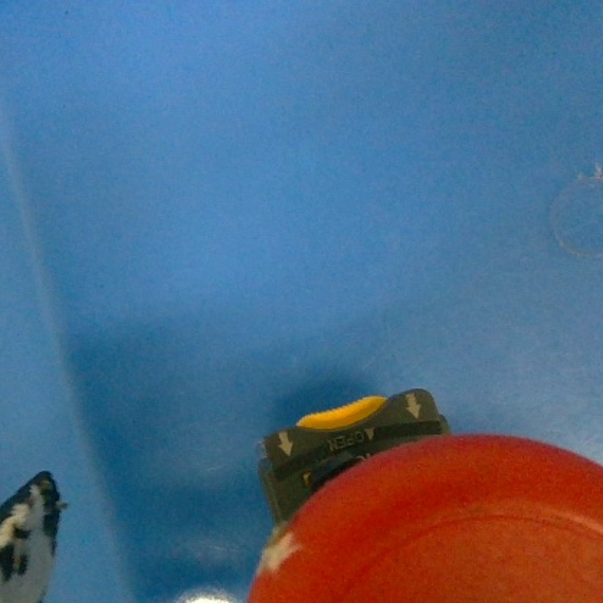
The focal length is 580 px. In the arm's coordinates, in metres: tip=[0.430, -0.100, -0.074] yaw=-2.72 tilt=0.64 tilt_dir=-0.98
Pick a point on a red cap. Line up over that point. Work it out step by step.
Red cap: pixel (459, 569)
Where the gripper would land: (279, 491)
Offset right in the image ≈ 0.021 m
Offset up in the image ≈ -0.003 m
Image right, in the arm's axes = (cos(yaw), sin(yaw)) = (cos(-2.72), sin(-2.72)) = (-0.912, -0.409)
Image up, in the arm's axes = (-sin(yaw), cos(yaw)) = (0.409, -0.912)
Move = offset right * image right + offset up * image up = 0.021 * (-0.912, -0.409) + (-0.003) * (0.409, -0.912) = (-0.020, -0.006) m
Target = tip + move = (0.430, -0.100) + (-0.020, -0.006) = (0.410, -0.106) m
Distance to move = sqrt((-0.020)^2 + (-0.006)^2) = 0.021 m
Lined up already (within 0.02 m)? 0.021 >= 0.02, so no
